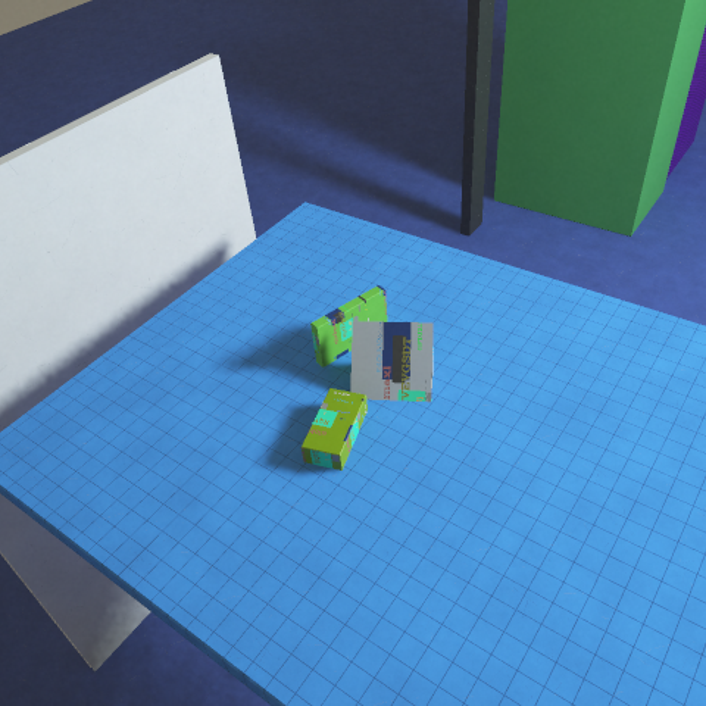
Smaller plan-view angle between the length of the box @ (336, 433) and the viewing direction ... 23°
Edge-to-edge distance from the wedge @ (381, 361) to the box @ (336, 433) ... 0.5 inches
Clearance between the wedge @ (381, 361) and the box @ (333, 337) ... 0.9 inches
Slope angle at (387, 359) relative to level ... 48°
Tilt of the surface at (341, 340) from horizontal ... 90°
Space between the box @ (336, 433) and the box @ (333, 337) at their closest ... 2.5 inches
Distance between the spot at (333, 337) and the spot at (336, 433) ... 5.7 inches
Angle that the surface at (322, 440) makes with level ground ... 0°
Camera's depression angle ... 43°
